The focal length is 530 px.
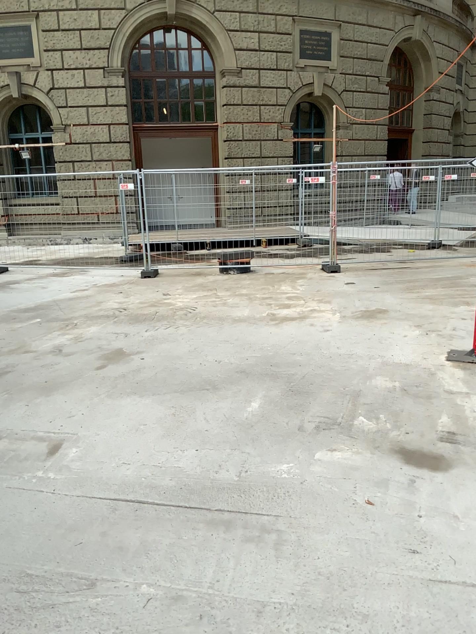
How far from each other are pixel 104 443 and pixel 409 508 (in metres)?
1.72

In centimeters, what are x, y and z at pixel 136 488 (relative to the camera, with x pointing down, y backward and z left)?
(86, -261, 51)

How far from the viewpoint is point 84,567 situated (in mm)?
2066

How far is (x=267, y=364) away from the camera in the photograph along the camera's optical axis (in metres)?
4.53

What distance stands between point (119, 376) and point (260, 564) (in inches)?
98.5

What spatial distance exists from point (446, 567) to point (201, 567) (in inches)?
37.4

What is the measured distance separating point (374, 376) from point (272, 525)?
2.15 m

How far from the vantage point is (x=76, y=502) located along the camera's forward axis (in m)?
2.50

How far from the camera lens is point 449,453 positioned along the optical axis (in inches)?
116

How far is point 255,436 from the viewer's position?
3.17 metres

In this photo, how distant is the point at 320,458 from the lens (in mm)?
2881

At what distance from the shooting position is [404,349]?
4879 mm

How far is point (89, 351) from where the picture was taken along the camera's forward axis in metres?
4.91

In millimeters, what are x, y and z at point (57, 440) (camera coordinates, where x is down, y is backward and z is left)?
(752, -3146, 1088)

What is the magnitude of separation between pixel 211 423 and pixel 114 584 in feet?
4.77

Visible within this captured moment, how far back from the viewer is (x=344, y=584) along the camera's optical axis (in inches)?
76.6

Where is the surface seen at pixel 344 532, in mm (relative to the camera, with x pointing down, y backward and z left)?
(926, -2238, -449)
